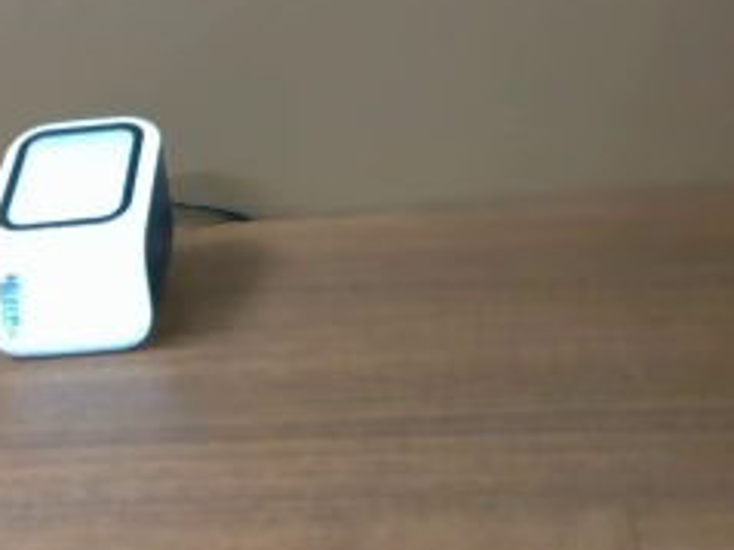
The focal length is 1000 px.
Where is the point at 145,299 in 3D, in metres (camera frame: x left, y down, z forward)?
(0.110, 0.012, 0.493)

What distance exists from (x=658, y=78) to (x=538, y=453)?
0.909 ft

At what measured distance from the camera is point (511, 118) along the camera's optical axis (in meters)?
0.598

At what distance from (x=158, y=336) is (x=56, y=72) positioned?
190 millimetres

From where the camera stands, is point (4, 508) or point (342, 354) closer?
point (4, 508)

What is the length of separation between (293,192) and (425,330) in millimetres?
170

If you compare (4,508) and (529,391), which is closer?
(4,508)

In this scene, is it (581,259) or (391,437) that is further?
(581,259)

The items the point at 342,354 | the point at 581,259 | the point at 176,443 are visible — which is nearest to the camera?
the point at 176,443

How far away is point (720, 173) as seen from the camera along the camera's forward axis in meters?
0.609

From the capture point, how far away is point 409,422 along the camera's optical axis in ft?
1.414

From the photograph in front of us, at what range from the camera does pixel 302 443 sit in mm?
425

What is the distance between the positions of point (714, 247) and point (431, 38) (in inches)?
7.76

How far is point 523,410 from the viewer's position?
1.418ft

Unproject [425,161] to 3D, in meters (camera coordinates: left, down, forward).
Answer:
(-0.036, -0.070, 0.612)

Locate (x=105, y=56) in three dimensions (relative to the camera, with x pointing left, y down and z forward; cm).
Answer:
(15.7, -13.1, 59.0)

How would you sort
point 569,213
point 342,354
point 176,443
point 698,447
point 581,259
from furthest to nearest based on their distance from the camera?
point 569,213 → point 581,259 → point 342,354 → point 176,443 → point 698,447

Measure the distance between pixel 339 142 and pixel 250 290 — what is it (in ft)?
0.386

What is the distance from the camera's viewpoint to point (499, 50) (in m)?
0.580

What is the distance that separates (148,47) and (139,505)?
296mm

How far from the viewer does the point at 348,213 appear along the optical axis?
0.628 m

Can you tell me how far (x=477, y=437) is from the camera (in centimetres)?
41.8

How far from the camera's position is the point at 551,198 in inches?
24.25
